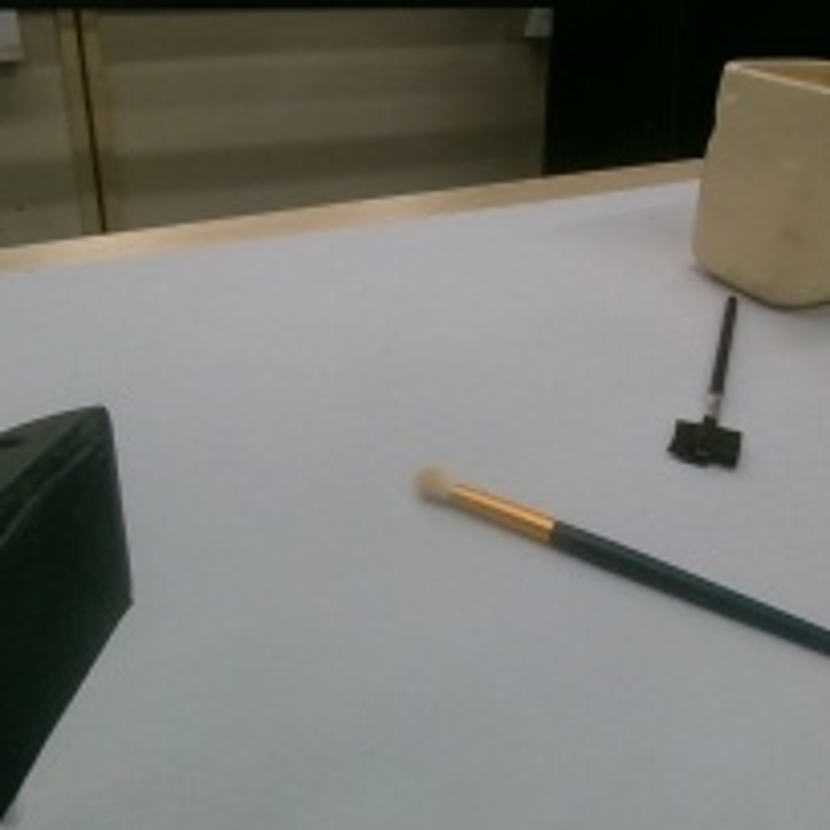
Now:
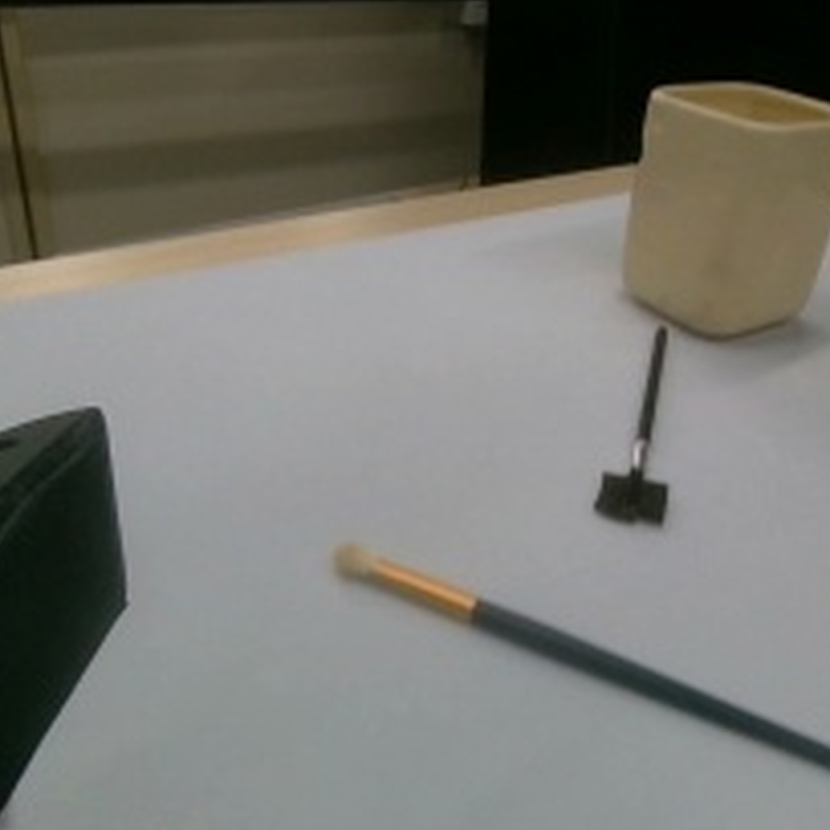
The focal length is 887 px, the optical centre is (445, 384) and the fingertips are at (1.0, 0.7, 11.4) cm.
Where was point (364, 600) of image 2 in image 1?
[443, 521]
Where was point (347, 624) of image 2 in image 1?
[428, 541]
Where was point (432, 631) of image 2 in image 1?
[510, 552]
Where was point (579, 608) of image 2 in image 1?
[655, 536]
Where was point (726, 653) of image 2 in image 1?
[802, 581]
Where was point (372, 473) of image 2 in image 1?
[448, 414]
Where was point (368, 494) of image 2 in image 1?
[444, 431]
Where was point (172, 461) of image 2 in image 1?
[248, 401]
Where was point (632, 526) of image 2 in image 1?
[705, 468]
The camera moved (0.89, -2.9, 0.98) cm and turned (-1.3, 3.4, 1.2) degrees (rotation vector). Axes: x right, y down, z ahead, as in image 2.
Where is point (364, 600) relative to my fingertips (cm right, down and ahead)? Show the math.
Same point in image 1: (443, 521)
Lens distortion: small
With the camera's turn undone = (443, 521) rotated by (1.3, -3.4, -1.2) degrees = (393, 501)
Disparity in y = 501 - 600 = -99 px
Pixels from centre = 501 - 384 = 117 px
Depth = (focal length * move down - pixels from centre * move ahead) / disparity = (887 * (-2.9) - 117 * 0.98) / (-99) = (-2572.3 - 114.66) / (-99) = -2686.96 / (-99) = 27.1 cm
Right of the camera = (x - centre x) * depth / focal length = (364 - 445) * 27.1 / 887 = -2.5 cm
Down from the camera = (y - centre y) * depth / focal length = (600 - 384) * 27.1 / 887 = 6.6 cm
From the fingertips = (right, down, depth) - fingertips = (-2.5, 6.6, 27.1) - (1.0, 0.7, 11.4) = (-3.5, 5.9, 15.7) cm
Between the fingers? no
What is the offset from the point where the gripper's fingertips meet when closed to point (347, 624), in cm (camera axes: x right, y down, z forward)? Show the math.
Same point in image 1: (428, 541)
Lens distortion: small
With the camera's turn undone = (428, 541) rotated by (1.3, -3.4, -1.2) degrees = (378, 522)
Disparity in y = 522 - 624 = -102 px
Pixels from centre = 522 - 384 = 138 px
Depth = (focal length * move down - pixels from centre * move ahead) / disparity = (887 * (-2.9) - 138 * 0.98) / (-102) = (-2572.3 - 135.24) / (-102) = -2707.54 / (-102) = 26.5 cm
Right of the camera = (x - centre x) * depth / focal length = (347 - 445) * 26.5 / 887 = -2.9 cm
Down from the camera = (y - centre y) * depth / focal length = (624 - 384) * 26.5 / 887 = 7.2 cm
From the fingertips = (right, down, depth) - fingertips = (-2.9, 7.2, 26.5) - (1.0, 0.7, 11.4) = (-3.9, 6.5, 15.1) cm
Between the fingers? no
